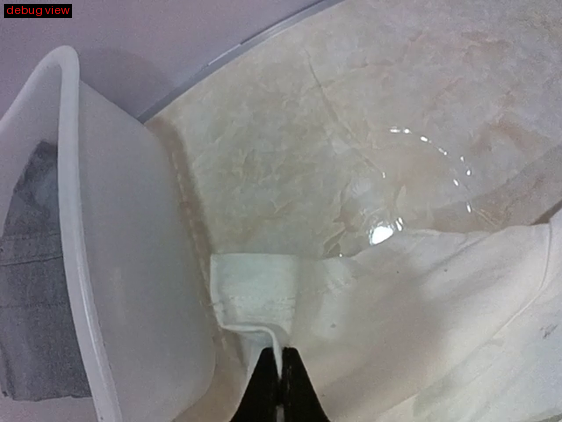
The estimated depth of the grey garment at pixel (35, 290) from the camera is 18.0 centimetres.
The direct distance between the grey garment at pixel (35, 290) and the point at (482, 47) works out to 44.2 centimetres.
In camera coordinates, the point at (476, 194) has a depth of 19.3 centimetres.
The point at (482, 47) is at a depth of 20.5 centimetres.
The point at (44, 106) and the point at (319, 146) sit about 26.7 centimetres from each other.
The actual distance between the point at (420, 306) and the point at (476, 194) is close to 9.9 centimetres.
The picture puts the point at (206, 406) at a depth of 23.7 centimetres.
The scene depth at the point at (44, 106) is 21.7 centimetres.
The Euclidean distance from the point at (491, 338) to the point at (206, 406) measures 24.9 centimetres.
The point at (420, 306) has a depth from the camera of 16.4 centimetres.
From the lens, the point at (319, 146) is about 24.4 centimetres away.
